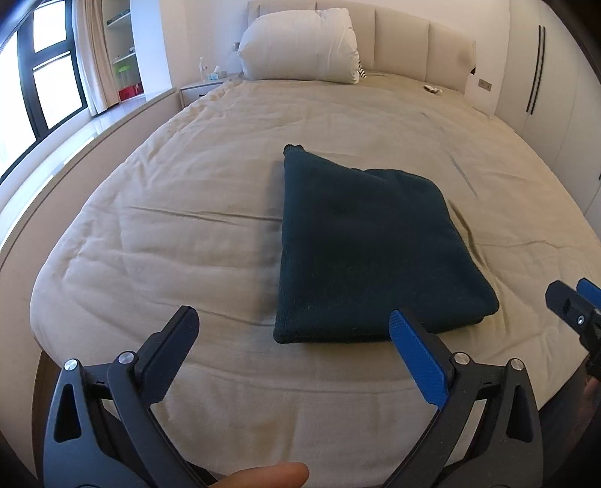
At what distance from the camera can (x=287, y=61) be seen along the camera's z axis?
947mm

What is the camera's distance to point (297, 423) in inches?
5.75

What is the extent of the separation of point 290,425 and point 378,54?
82.06 inches

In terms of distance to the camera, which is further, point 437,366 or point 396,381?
point 396,381

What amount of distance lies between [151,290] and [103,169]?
1.365m

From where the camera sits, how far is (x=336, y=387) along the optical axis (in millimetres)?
167

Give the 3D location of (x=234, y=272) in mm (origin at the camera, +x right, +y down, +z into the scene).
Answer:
(-64, 30, 247)

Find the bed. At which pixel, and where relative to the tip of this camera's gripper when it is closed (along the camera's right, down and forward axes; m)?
(169,233), offset (-0.168, -0.050, 0.155)

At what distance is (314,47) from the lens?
2.885ft

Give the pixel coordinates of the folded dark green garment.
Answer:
(369, 251)

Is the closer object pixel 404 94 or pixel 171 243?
pixel 171 243

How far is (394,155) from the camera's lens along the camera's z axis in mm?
440

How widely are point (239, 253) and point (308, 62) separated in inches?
46.75

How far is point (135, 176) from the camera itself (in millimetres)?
390

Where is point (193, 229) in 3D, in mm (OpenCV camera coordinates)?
(-133, -20, 291)

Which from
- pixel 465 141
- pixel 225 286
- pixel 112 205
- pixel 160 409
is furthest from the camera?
pixel 465 141

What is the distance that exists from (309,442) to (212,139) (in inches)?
22.43

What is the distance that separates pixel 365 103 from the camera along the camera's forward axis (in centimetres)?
73.1

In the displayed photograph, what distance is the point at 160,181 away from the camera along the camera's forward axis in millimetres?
370
